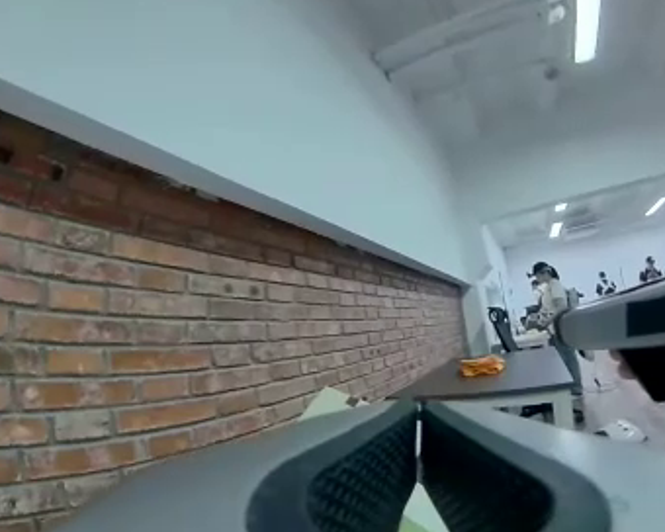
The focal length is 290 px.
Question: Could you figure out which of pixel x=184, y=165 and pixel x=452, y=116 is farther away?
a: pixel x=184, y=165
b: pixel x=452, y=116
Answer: b: pixel x=452, y=116

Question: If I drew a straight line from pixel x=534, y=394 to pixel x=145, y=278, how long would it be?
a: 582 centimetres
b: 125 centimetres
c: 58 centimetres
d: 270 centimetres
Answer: b: 125 centimetres

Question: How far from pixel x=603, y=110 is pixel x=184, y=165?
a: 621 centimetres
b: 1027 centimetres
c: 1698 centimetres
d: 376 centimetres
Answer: d: 376 centimetres

